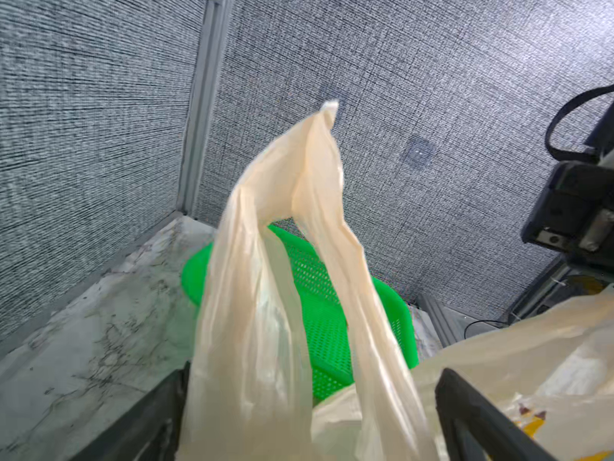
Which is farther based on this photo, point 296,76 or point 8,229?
point 296,76

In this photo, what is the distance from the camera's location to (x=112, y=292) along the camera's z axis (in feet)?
1.294

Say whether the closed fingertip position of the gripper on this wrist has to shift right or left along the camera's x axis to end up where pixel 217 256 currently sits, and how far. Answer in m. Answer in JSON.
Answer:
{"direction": "left", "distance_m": 0.032}

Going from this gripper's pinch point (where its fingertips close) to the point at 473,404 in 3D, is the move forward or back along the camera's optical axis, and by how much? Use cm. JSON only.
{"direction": "back", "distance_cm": 2.2}

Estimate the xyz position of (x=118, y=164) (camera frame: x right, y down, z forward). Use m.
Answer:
(-0.304, -0.098, 0.418)

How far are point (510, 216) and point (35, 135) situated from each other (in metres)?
0.900

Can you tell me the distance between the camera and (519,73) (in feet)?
1.756

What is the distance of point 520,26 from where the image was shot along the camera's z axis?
1.655ft

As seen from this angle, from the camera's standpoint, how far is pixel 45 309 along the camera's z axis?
341 mm

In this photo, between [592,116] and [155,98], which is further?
[592,116]

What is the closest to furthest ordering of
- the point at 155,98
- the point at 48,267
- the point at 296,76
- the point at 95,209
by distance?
1. the point at 48,267
2. the point at 95,209
3. the point at 155,98
4. the point at 296,76

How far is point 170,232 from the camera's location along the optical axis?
22.17 inches

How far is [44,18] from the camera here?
0.257 metres

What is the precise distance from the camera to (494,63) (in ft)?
1.747

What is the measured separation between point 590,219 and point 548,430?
13.1 centimetres

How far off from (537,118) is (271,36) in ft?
1.968

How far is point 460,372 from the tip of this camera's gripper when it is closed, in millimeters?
155

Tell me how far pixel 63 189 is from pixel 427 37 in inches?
26.28

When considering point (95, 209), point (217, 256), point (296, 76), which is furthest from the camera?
point (296, 76)

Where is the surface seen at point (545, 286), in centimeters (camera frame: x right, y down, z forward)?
(63.1, 13.9, 67.3)

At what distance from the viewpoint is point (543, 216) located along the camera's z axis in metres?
0.195

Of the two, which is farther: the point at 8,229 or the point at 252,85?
the point at 252,85

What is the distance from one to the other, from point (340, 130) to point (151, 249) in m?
0.471

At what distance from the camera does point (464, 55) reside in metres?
0.531

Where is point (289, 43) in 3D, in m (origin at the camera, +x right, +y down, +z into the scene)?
(-0.035, -0.367, 0.547)

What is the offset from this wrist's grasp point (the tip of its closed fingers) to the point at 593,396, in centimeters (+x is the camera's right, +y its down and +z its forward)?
(17.4, 4.3, 5.9)
